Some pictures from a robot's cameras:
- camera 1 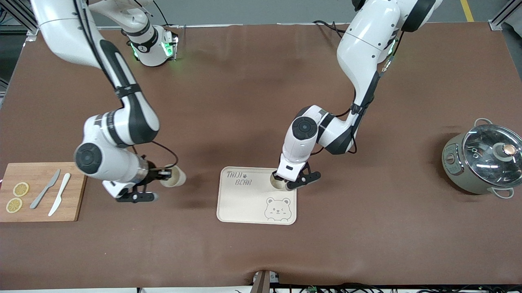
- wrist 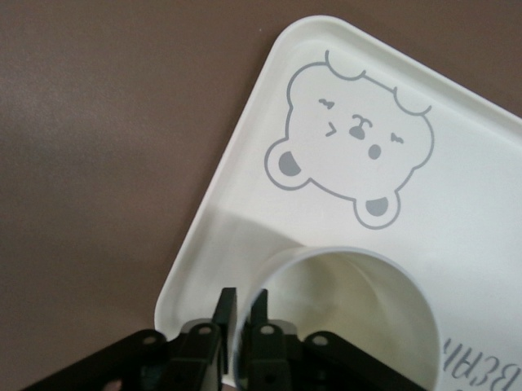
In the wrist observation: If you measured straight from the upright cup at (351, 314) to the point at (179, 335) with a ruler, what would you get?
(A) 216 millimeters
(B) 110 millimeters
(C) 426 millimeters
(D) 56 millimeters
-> B
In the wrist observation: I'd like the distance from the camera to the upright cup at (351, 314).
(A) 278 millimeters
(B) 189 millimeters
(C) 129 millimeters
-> B
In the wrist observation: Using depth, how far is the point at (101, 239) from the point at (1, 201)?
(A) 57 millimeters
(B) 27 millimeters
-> A
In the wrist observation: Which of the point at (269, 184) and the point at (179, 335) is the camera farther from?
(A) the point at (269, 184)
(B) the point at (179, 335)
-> A
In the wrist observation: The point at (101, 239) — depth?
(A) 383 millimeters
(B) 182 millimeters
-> B
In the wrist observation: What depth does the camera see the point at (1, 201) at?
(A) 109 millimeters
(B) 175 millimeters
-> B
